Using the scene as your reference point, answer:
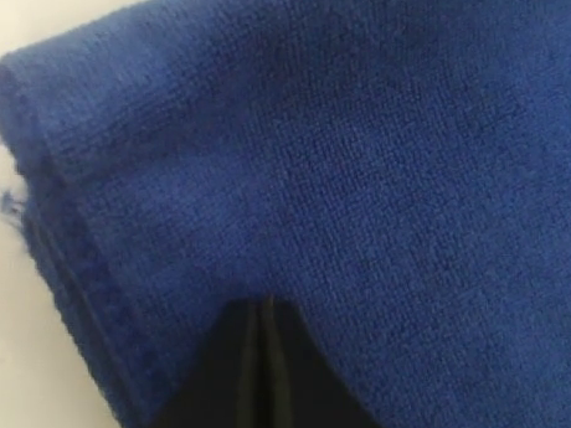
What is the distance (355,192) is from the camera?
0.13m

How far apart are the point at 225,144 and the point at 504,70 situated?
66 mm

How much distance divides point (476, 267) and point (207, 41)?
0.247 ft

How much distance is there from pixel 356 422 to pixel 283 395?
0.036 ft

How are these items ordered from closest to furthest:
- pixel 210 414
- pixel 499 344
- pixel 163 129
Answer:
pixel 210 414 → pixel 163 129 → pixel 499 344

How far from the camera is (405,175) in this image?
0.13 metres

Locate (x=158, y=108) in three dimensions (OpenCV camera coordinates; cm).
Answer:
(-2.3, -1.9, 11.0)

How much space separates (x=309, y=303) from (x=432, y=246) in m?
0.03

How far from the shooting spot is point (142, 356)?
0.11 m

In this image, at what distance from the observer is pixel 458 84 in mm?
135

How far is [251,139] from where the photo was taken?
0.12 metres

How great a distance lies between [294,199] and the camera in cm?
12.4

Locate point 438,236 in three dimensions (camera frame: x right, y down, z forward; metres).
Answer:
(0.033, 0.005, 0.134)

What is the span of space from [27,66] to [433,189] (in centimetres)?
8.5

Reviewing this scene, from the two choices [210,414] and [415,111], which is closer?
[210,414]

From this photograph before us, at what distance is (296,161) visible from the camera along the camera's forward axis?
125mm

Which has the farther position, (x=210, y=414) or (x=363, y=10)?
(x=363, y=10)

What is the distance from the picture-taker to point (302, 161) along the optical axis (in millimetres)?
125

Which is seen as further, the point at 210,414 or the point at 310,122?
the point at 310,122

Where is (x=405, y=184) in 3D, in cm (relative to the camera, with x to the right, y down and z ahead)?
(2.5, -0.6, 13.2)

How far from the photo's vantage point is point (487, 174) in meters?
0.14

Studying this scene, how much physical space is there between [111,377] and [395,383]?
0.06 metres

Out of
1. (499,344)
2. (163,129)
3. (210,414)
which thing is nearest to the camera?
(210,414)
